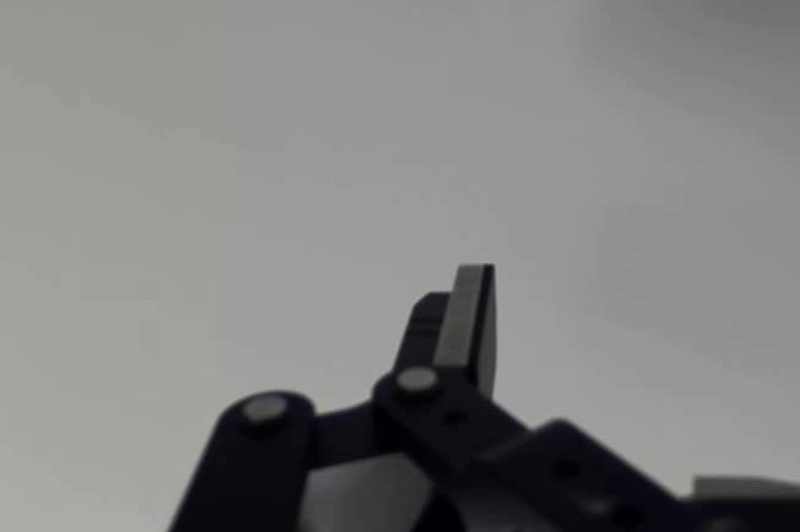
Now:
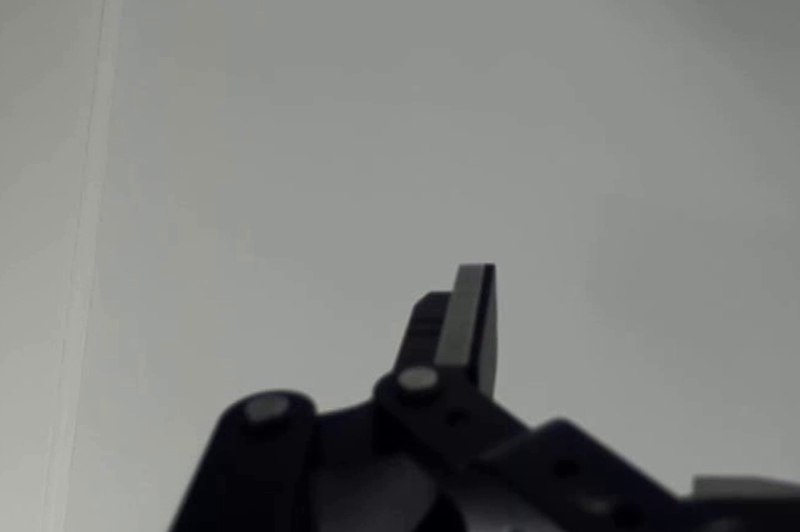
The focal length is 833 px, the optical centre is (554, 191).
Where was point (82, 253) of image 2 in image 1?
out of view
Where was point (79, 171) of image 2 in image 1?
out of view
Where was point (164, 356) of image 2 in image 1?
out of view
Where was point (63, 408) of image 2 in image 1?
out of view
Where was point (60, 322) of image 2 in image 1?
out of view
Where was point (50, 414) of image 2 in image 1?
out of view
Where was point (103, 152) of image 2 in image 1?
out of view
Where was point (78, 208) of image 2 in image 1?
out of view
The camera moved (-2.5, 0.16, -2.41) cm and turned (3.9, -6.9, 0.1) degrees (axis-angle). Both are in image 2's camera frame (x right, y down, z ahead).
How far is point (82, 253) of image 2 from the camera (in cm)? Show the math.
Match in image 1: out of view, so can't triangulate
Estimated depth ≈ 62.7 cm
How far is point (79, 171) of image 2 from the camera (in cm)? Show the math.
Match in image 1: out of view, so can't triangulate
Estimated depth ≈ 64.5 cm
